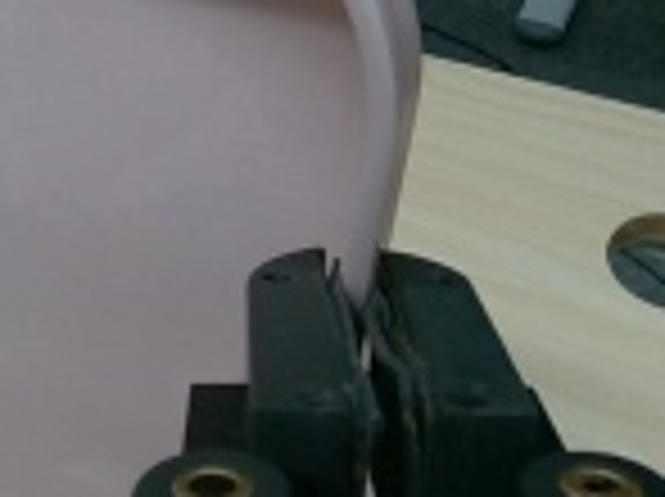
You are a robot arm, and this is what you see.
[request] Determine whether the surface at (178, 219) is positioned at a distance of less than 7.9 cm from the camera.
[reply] No.
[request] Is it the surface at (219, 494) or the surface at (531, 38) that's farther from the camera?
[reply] The surface at (531, 38).
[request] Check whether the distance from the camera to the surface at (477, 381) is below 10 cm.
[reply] Yes.
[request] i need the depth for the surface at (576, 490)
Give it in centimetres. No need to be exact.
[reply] 7 cm.
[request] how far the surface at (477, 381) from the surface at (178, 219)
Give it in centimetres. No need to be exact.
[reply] 9 cm.
